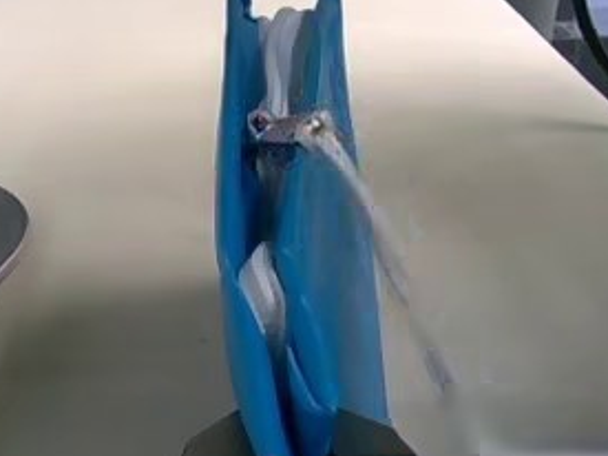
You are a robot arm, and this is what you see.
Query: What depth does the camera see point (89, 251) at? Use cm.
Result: 27.1 cm
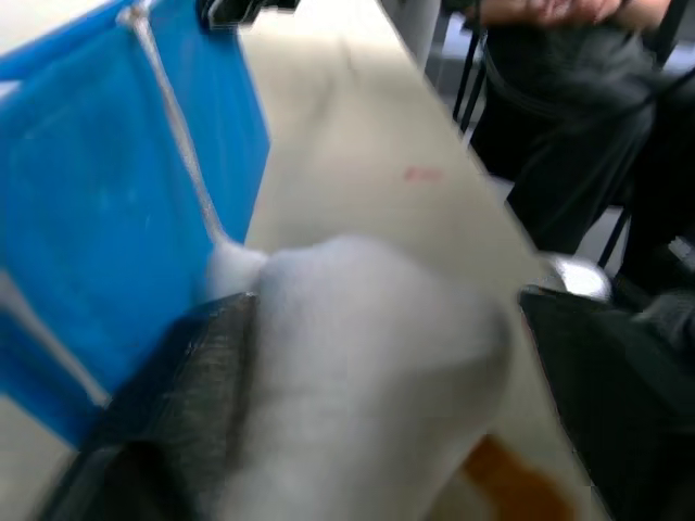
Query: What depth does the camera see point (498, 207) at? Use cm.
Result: 20.9 cm
